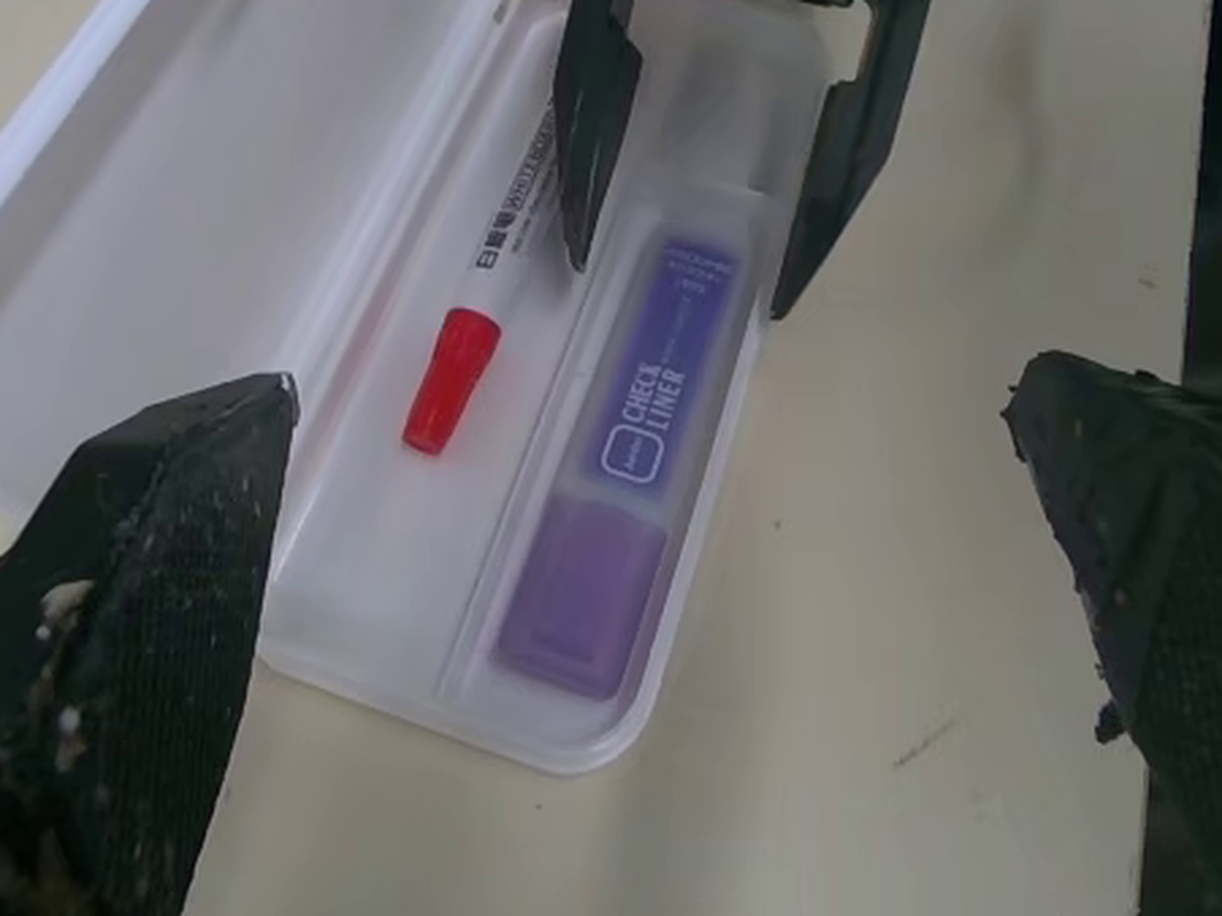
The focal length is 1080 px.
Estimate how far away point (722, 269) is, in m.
0.244
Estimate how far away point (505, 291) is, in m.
0.257
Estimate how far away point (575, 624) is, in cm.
21.8
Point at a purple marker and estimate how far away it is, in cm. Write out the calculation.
Position in the image: (619, 502)
Edge pixels: (550, 679), (718, 247)
Size in the image = sqrt((718 - 550)^2 + (679 - 247)^2) = 464 px
True size: about 10.1 cm
Distance = focal length * true size / size in the image = 1080 * 10.1 / 464 = 23.5 cm
